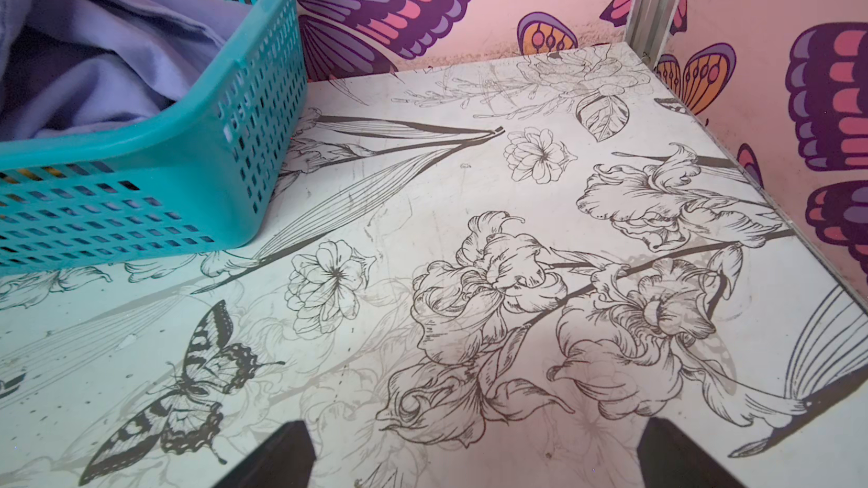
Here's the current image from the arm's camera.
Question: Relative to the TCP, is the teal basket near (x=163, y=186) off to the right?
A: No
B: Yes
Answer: A

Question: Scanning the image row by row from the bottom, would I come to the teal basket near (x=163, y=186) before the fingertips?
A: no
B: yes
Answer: A

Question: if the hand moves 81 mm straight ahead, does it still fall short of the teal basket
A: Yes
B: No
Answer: A

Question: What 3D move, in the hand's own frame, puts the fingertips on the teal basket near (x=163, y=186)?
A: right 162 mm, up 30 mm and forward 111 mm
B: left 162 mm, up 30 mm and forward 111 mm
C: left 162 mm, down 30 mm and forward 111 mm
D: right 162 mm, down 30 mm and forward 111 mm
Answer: B

